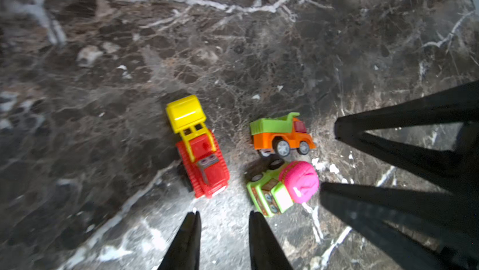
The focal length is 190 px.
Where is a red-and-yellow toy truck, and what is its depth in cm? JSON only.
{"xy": [199, 151], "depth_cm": 13.5}
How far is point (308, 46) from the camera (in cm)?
21.1
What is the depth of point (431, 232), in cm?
6.6
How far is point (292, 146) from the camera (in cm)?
15.6
